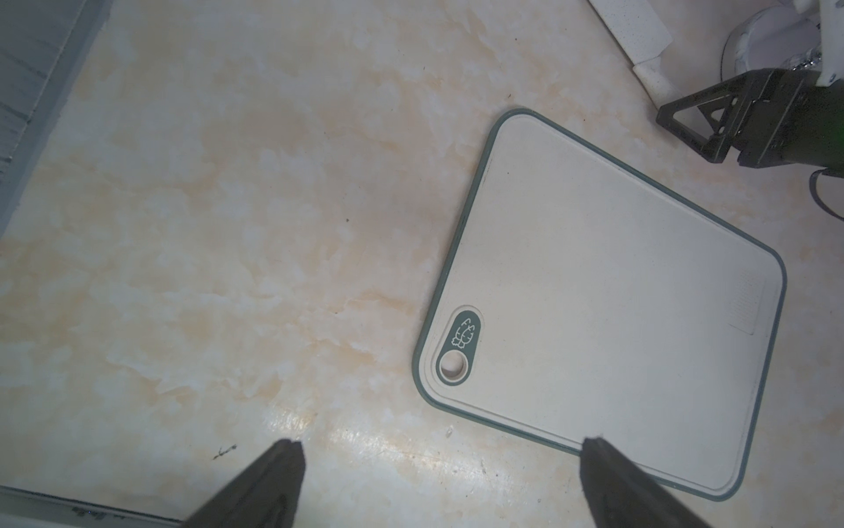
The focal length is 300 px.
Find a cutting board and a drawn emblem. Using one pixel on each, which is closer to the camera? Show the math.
Cutting board: pixel (594, 296), depth ~ 29.9 cm
Drawn emblem: pixel (464, 334), depth ~ 26.7 cm
Depths: 26.7 < 29.9
Closer to the camera: drawn emblem
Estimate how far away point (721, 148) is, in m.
0.26
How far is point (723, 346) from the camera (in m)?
0.33
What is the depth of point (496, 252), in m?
0.28
